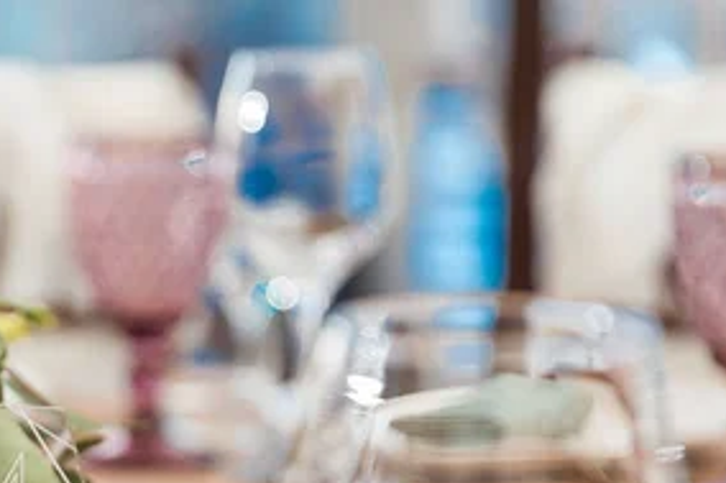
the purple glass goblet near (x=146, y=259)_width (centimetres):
7
